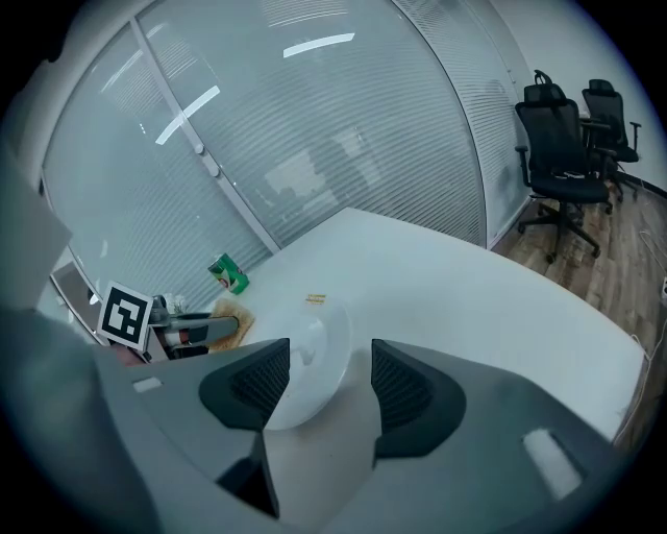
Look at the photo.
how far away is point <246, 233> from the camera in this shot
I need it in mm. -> about 504 mm
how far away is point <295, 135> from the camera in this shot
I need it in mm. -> about 407 mm
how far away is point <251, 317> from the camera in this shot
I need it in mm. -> about 240 mm
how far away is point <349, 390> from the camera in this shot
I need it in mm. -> about 105 mm
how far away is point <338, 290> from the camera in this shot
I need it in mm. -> about 211 mm
